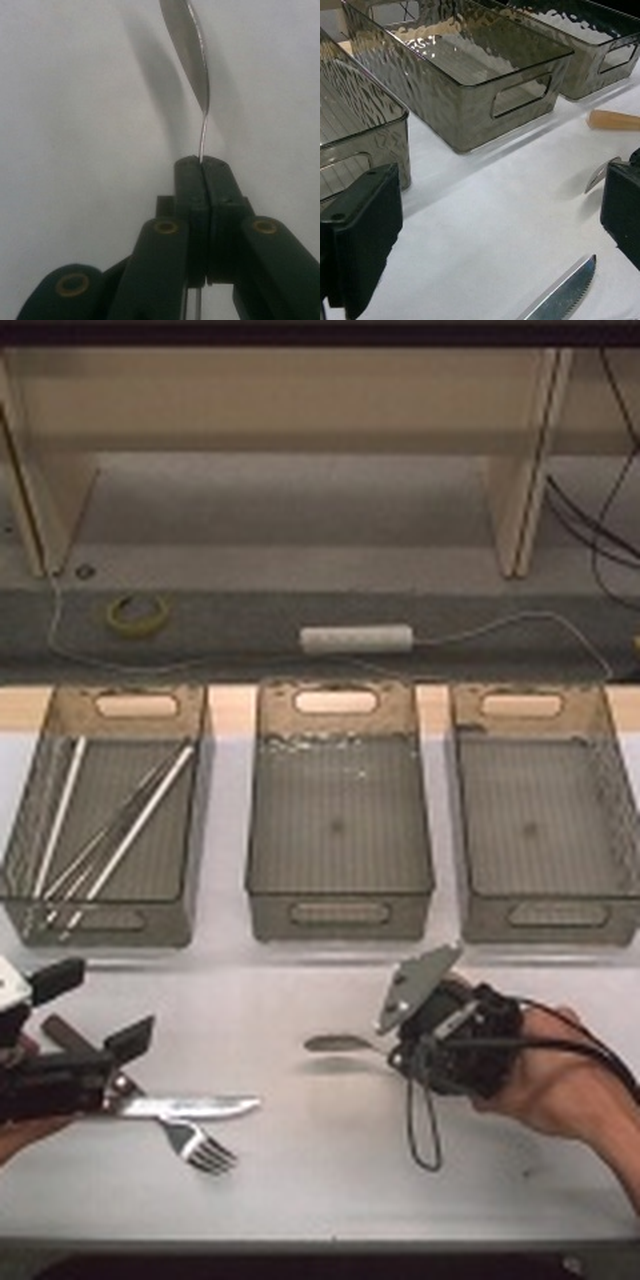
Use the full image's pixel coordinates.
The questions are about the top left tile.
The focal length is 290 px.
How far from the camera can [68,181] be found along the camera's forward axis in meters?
0.119

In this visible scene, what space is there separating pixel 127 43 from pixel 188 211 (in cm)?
8.8

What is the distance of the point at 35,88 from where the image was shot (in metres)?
0.124

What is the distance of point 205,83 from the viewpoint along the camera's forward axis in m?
0.124

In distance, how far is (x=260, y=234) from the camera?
0.067m

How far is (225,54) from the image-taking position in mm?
132

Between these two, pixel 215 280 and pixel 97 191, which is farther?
pixel 97 191

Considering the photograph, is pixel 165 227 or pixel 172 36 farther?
pixel 172 36

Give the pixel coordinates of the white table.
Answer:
[24,114]

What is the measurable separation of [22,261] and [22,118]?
0.057 metres

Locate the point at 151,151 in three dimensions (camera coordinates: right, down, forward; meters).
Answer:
(-0.003, -0.004, 0.122)

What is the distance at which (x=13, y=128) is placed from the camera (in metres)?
0.121

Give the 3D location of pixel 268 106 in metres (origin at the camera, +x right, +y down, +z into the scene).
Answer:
(0.049, -0.024, 0.129)

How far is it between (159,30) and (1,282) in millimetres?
123

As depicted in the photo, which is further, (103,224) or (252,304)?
(103,224)

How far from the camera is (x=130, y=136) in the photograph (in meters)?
0.123

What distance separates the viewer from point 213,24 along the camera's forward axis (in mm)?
134

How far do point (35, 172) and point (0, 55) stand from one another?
0.053 m
